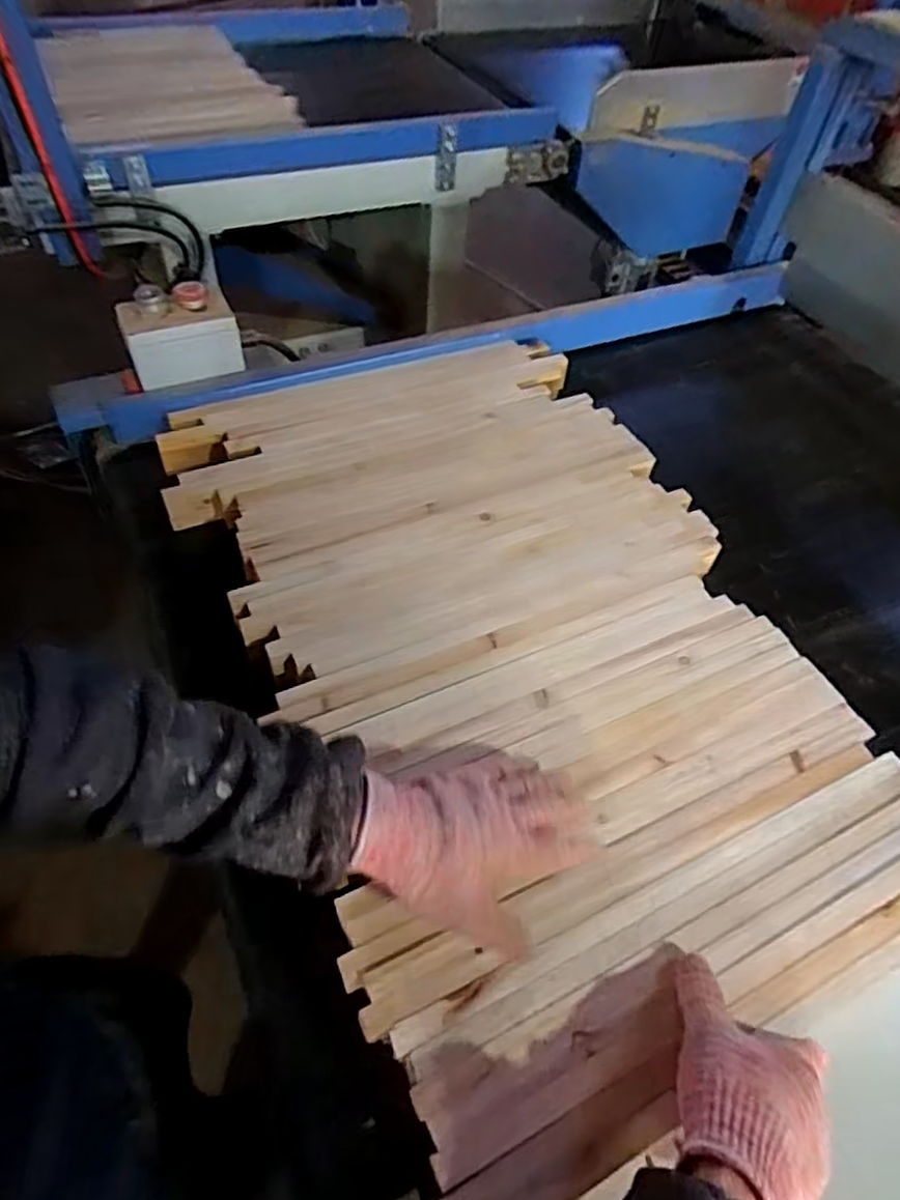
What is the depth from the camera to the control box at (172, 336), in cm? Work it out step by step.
Edge pixels: (126, 350), (237, 325)
Physical span across the view ≈ 13.7 cm
Span in the image = √((237 - 126)² + (350 - 325)²) = 114 px
Focal length ≈ 700 px
Depth = focal length × physical span / span in the image = 700 × 13.7 / 114 = 84.1 cm
